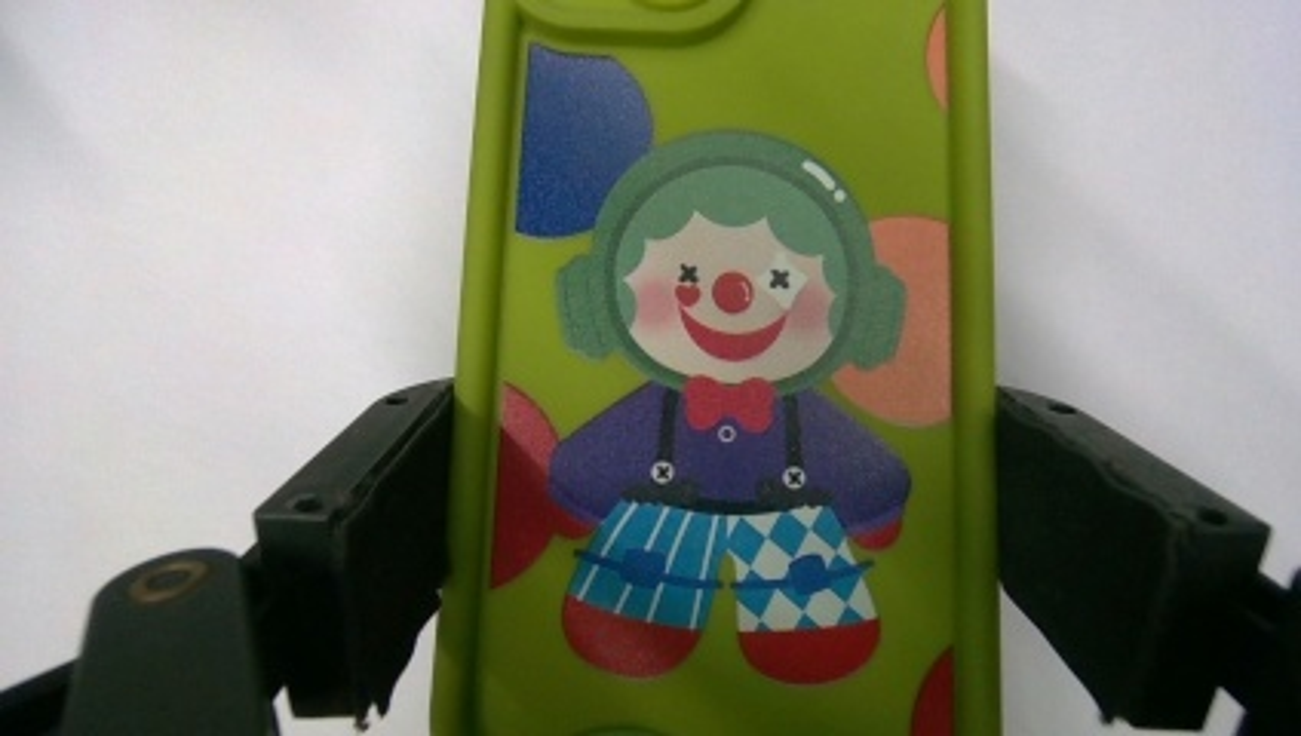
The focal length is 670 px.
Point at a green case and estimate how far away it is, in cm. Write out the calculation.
Location: (725, 575)
Edges: (458, 368), (992, 368)
Size in pixels = 992 − 458 = 534 px
Real size ≈ 6.4 cm
Distance from the camera = focal length × real size / size in pixels = 670 × 6.4 / 534 = 8.0 cm
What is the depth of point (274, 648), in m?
0.060
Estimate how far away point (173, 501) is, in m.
0.140
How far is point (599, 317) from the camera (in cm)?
8.1
